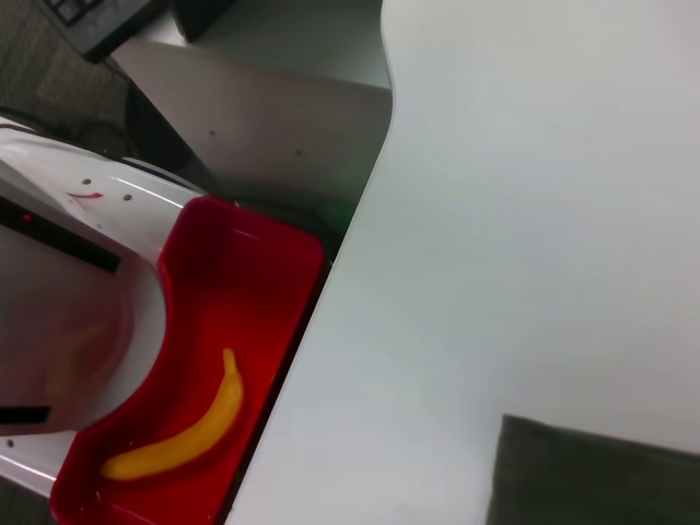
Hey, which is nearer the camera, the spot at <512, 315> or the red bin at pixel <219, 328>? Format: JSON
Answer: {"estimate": "spot at <512, 315>"}
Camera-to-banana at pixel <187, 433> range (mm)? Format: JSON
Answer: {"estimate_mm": 753}
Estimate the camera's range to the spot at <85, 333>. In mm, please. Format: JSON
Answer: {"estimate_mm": 645}
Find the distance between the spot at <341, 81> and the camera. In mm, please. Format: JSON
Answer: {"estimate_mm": 519}
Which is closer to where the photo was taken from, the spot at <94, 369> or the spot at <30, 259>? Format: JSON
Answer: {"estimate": "spot at <30, 259>"}
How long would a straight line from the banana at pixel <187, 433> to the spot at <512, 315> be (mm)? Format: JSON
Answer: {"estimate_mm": 587}
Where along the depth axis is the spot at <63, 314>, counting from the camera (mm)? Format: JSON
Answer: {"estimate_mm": 607}
